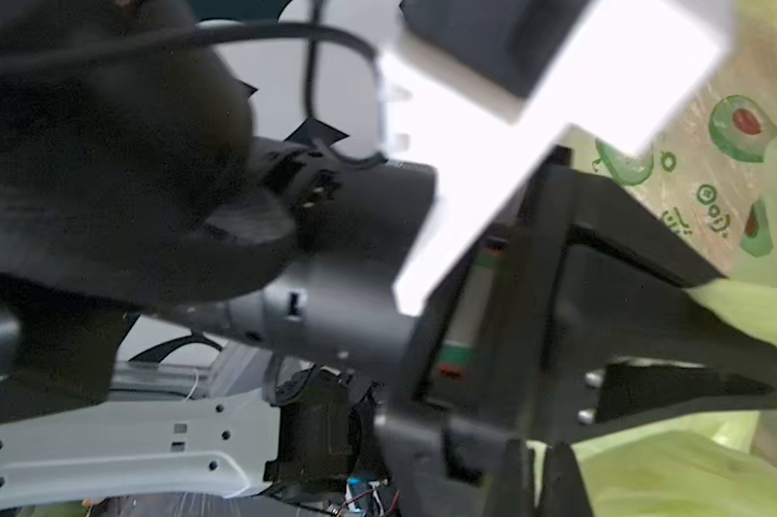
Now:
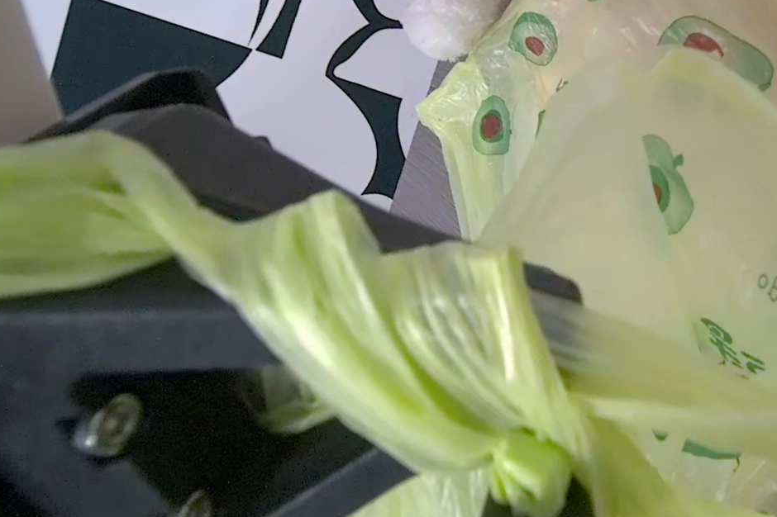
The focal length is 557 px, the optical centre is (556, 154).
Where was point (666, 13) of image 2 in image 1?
[728, 87]
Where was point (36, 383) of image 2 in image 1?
moved
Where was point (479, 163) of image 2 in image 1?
hidden
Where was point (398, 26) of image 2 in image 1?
out of view
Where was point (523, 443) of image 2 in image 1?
moved
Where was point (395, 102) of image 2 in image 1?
hidden
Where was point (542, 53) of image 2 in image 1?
hidden
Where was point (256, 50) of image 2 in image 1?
out of view
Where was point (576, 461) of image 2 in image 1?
moved
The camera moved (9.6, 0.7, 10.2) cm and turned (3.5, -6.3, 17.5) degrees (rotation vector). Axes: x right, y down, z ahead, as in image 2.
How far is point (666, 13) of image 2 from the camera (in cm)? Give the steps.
In image 1: (728, 87)
Lens distortion: small, but non-square pixels can throw off triangulation
Estimated depth ≈ 28.7 cm
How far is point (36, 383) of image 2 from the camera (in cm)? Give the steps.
In image 1: it moved, so can't triangulate
Estimated depth ≈ 7.3 cm
